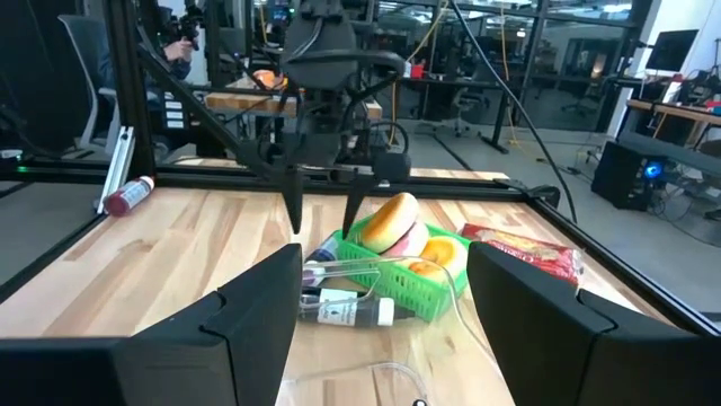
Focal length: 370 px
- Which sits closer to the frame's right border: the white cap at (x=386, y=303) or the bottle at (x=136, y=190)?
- The white cap.
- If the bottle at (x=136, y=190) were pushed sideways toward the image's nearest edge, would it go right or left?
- Left.
